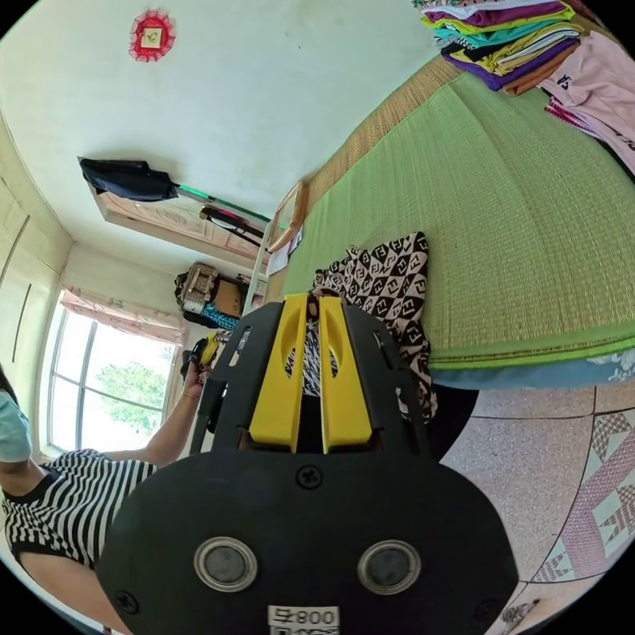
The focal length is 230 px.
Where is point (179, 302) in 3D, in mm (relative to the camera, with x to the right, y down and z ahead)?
(-1944, -192, 2849)

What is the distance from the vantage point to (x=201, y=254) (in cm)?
258.7

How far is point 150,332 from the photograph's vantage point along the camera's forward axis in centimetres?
295.8

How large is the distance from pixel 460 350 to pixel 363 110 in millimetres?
1232

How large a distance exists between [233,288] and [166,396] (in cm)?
213.2

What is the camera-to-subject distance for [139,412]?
2931 mm

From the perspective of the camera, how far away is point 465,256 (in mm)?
386

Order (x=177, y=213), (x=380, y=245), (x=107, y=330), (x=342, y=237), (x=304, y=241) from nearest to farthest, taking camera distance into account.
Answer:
(x=380, y=245) < (x=342, y=237) < (x=304, y=241) < (x=177, y=213) < (x=107, y=330)

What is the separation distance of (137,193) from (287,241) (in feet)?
4.330

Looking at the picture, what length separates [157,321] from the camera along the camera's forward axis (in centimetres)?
301.8

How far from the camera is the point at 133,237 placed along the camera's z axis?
2.260m

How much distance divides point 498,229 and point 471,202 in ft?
0.327

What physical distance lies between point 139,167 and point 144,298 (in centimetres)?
243.7

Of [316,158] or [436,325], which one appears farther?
[316,158]

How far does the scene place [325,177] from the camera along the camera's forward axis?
1.183 m

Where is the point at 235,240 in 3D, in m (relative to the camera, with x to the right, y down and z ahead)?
(-0.911, -0.849, 2.323)

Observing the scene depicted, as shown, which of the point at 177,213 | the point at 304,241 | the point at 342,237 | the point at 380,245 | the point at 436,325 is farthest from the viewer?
the point at 177,213

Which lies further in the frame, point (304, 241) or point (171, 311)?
point (171, 311)

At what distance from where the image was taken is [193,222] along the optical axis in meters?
2.017

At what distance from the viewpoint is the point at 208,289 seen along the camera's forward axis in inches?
109.60

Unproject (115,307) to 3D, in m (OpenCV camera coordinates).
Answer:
(-3.124, -0.109, 2.682)

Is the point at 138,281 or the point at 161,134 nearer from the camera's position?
the point at 161,134

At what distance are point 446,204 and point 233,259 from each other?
2.726 meters
